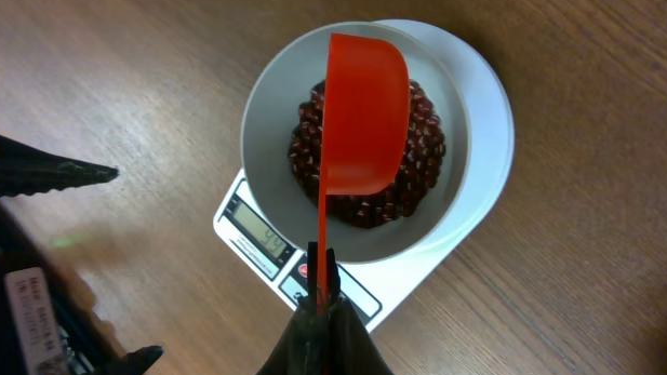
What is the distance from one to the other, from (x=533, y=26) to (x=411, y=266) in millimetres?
170

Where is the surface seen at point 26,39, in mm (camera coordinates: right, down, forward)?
(-334, -161, 375)

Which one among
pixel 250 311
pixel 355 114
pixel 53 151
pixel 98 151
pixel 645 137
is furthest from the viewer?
pixel 53 151

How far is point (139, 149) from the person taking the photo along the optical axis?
33.6cm

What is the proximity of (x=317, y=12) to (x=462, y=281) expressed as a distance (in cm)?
22.4

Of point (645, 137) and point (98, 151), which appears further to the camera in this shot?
point (98, 151)

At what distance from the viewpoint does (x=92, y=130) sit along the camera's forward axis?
0.356m

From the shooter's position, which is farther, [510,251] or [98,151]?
[98,151]

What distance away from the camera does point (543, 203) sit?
224 mm

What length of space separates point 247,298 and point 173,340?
0.105m

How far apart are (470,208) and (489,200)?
11 millimetres

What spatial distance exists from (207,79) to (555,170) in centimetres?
27.6

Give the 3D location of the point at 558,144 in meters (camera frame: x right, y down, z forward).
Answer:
(0.140, -0.027, 0.218)

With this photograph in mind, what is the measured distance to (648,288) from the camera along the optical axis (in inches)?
8.27

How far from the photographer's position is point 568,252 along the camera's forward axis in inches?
8.75

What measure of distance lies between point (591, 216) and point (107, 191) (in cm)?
41.7

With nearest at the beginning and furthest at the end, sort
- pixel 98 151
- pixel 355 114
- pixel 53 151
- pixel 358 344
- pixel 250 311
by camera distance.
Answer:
pixel 358 344, pixel 355 114, pixel 250 311, pixel 98 151, pixel 53 151

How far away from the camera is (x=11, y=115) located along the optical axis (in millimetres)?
397

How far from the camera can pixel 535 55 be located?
0.218 metres

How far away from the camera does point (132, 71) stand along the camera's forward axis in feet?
1.083

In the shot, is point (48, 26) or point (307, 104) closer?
point (307, 104)

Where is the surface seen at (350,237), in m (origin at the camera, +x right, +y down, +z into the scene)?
(0.010, 0.030, 0.209)

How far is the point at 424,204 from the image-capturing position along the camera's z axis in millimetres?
197
